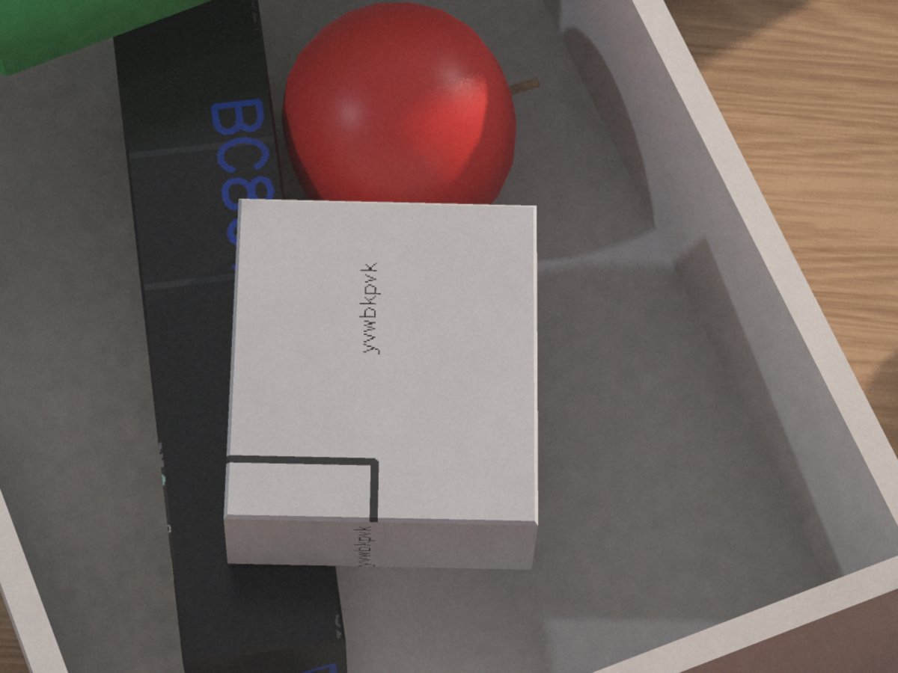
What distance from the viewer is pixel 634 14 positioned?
741 mm

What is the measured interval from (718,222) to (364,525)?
12.3cm

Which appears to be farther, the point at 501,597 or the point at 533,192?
the point at 533,192

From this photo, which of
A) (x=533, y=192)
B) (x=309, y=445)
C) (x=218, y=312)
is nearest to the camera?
(x=309, y=445)

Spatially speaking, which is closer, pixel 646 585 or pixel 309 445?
pixel 309 445

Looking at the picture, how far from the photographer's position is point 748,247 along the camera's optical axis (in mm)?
715

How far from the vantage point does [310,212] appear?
71.2 centimetres

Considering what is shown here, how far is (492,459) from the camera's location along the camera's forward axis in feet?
2.245

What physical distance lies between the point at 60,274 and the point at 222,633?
13.2 centimetres

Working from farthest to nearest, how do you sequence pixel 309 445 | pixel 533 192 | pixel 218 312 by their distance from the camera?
pixel 533 192, pixel 218 312, pixel 309 445

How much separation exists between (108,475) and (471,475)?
11.9cm

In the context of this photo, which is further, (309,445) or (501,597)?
(501,597)

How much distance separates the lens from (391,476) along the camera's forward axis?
681 millimetres

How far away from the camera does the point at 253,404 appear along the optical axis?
68.8cm

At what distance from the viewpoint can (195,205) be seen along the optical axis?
74.3cm

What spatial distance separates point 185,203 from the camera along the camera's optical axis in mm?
744

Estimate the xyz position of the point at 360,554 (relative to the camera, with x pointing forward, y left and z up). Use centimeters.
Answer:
(69.4, 2.1, -5.1)

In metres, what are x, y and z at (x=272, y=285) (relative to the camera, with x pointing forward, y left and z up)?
(0.703, 0.041, 0.012)

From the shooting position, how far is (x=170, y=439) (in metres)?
0.716

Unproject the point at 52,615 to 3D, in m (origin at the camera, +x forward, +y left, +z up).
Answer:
(0.742, 0.098, -0.069)

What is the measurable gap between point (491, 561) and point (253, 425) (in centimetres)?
6.4

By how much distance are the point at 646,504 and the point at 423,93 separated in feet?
0.389

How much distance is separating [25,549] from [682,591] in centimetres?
16.5
